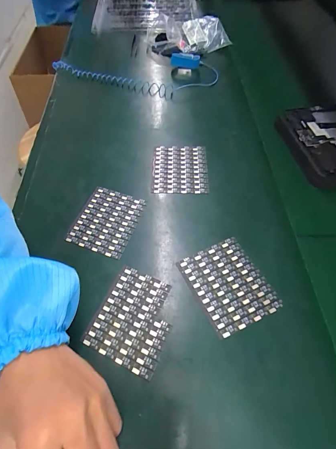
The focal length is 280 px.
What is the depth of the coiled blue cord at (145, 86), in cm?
58.5
